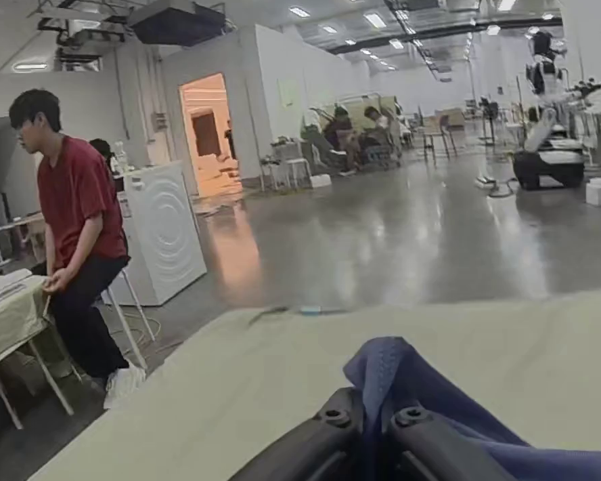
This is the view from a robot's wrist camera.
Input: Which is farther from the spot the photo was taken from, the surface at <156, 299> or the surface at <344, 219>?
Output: The surface at <344, 219>
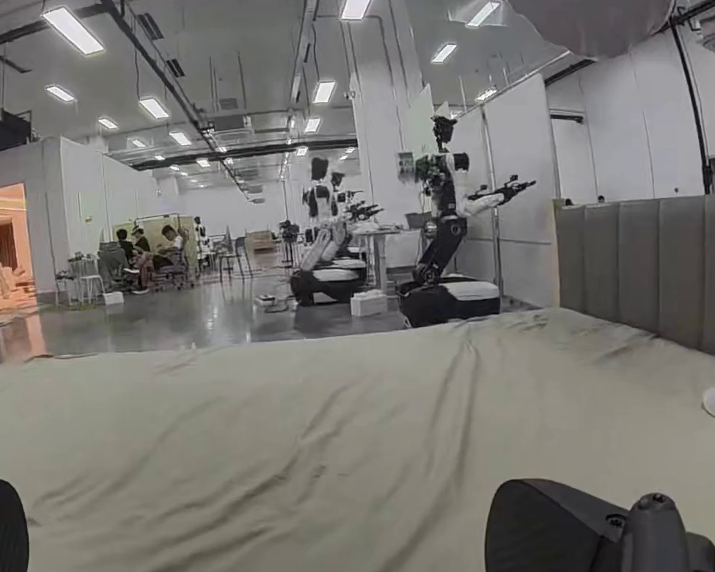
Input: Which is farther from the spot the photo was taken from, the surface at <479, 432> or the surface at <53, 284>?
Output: The surface at <53, 284>
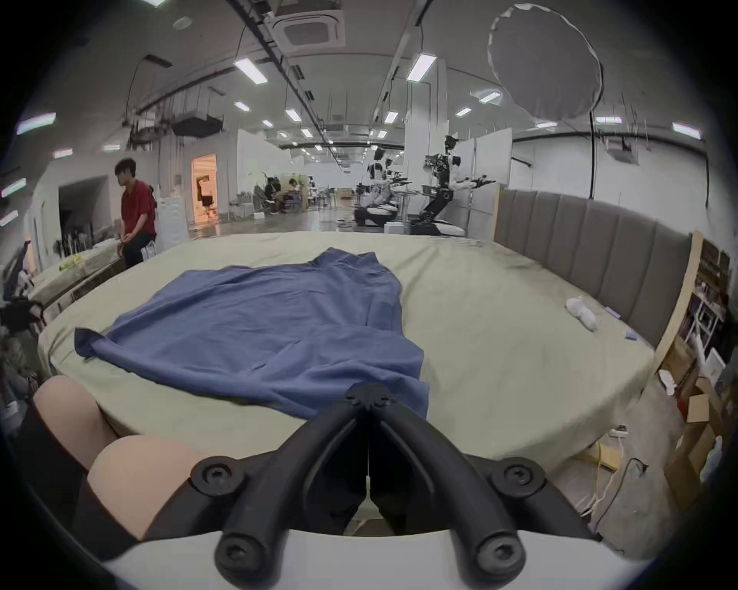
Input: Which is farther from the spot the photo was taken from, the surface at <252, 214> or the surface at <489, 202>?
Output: The surface at <252, 214>
